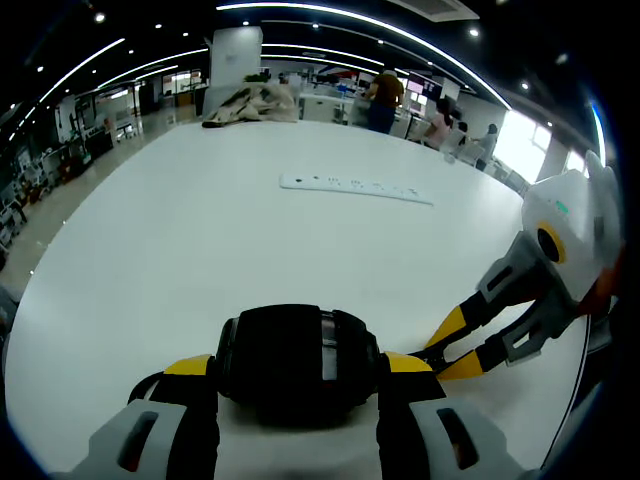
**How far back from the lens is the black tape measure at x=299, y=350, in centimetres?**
Estimated at 7.0cm.

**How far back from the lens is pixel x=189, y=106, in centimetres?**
Estimated at 387.0cm.

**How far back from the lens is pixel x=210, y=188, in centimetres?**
Estimated at 29.8cm.

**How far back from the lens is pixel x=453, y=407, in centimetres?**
Estimated at 4.8cm.

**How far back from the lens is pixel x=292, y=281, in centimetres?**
Estimated at 19.8cm.

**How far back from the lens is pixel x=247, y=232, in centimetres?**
Estimated at 23.7cm.

